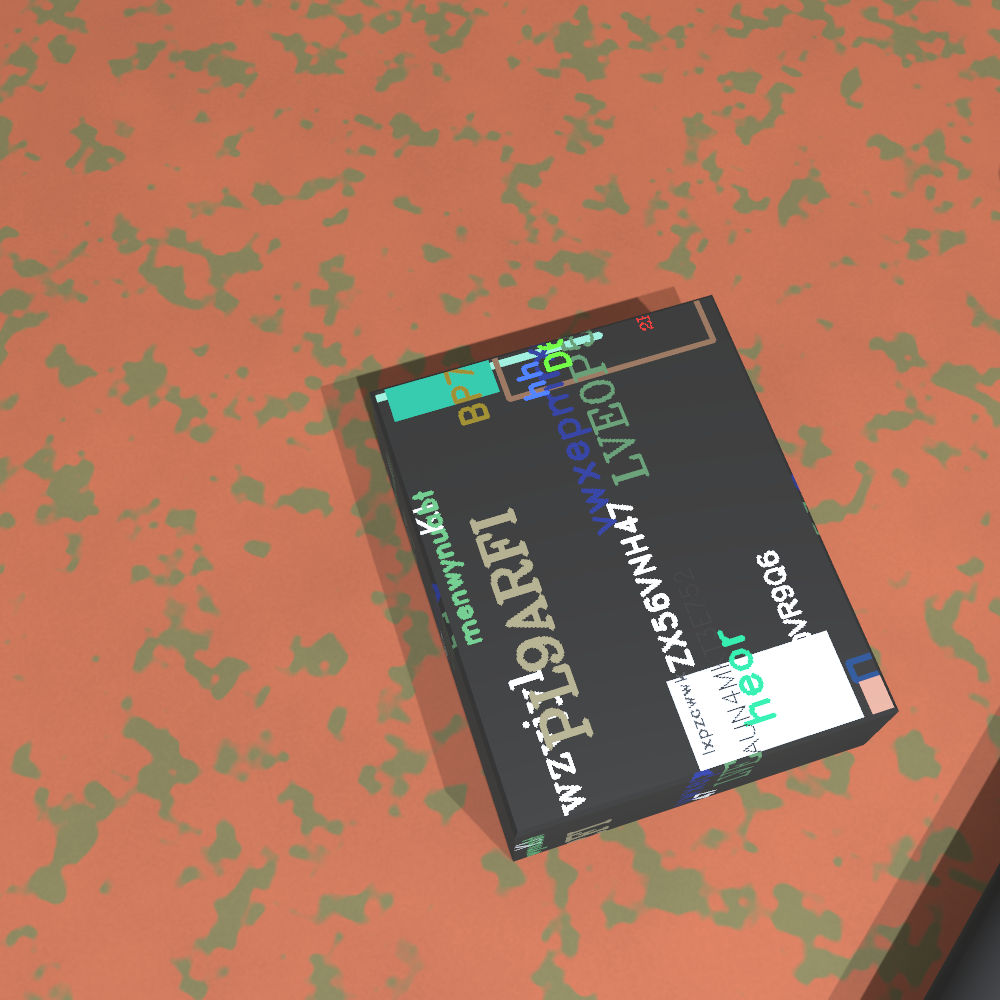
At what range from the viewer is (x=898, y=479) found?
0.294m

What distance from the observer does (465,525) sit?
0.260m

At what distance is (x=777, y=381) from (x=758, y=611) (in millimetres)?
69

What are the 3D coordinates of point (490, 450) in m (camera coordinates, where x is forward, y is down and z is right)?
(0.267, -0.009, -0.002)

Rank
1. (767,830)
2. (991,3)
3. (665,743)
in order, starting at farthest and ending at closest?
(991,3), (767,830), (665,743)

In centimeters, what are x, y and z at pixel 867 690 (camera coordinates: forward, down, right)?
(24.8, 3.4, 6.6)

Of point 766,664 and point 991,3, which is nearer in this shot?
point 766,664

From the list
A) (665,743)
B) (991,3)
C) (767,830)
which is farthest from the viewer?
(991,3)

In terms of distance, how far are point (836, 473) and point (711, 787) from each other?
77 mm

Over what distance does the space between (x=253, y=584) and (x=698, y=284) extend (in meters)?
0.119

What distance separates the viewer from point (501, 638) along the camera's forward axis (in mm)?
252

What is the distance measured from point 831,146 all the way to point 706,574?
127 mm

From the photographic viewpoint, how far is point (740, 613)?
0.254 meters

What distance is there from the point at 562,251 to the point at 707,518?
85 millimetres

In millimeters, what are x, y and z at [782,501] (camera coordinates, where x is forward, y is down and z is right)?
(263, 0, 53)

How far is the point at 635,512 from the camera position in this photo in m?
0.262

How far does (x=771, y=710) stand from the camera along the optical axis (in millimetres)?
247

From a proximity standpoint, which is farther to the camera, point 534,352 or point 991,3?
point 991,3

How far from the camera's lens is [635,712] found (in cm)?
24.6

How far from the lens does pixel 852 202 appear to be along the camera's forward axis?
0.322 m

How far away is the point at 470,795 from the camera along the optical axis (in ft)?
0.879

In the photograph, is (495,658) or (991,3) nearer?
(495,658)

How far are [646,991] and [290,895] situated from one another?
0.223 feet
